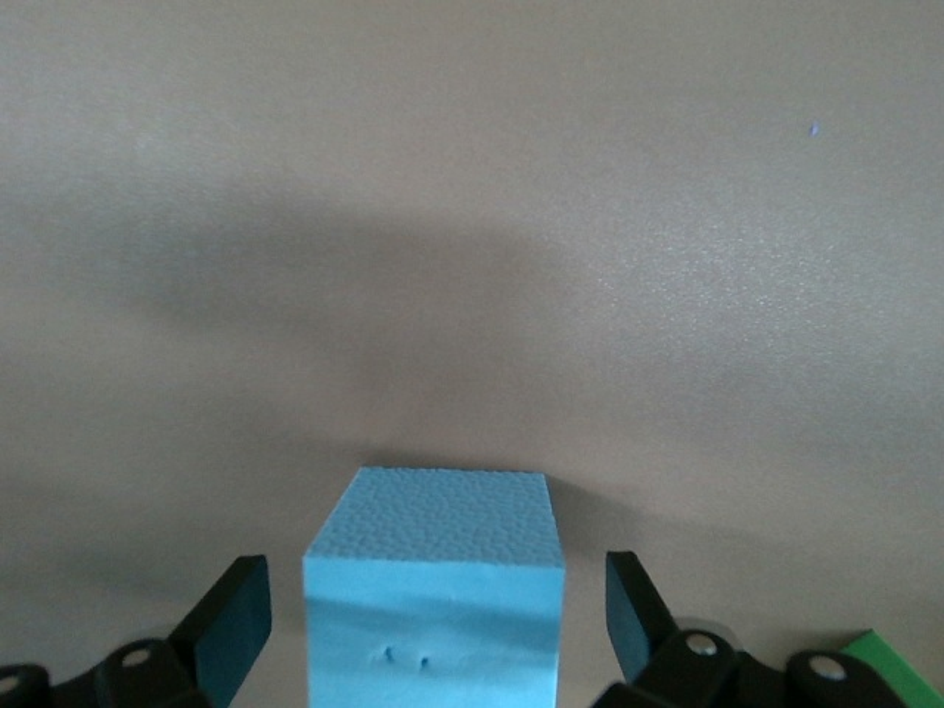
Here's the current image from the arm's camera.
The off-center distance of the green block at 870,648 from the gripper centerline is 141 millimeters to the right.
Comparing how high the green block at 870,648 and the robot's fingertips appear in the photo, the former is lower.
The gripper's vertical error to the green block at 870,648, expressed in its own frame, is 38 millimeters down.
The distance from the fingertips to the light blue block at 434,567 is 37 millimeters.
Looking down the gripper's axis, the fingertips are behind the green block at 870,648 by 16 millimeters.
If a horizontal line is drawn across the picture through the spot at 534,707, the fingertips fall above it.
